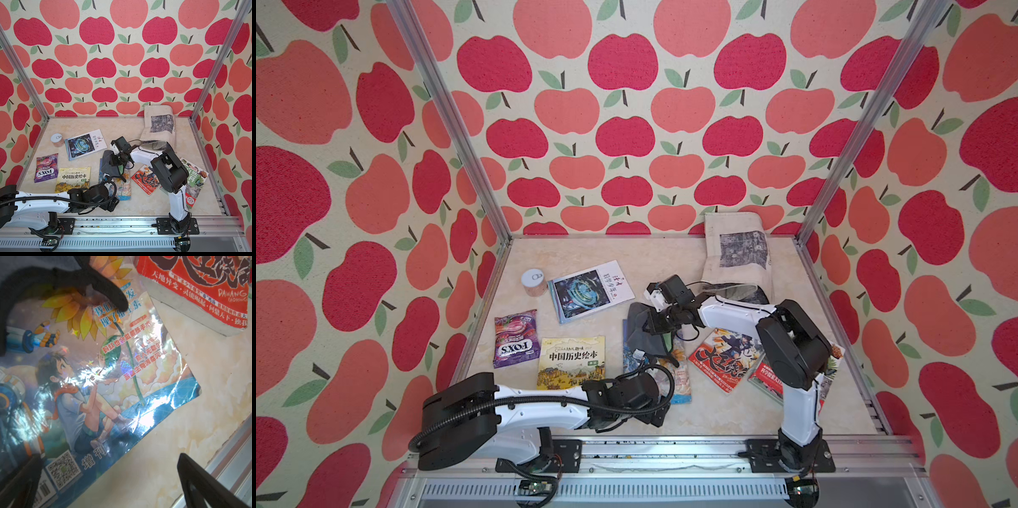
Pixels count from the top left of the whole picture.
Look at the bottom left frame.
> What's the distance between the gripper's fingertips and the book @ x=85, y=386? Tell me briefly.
The gap is 51 mm.
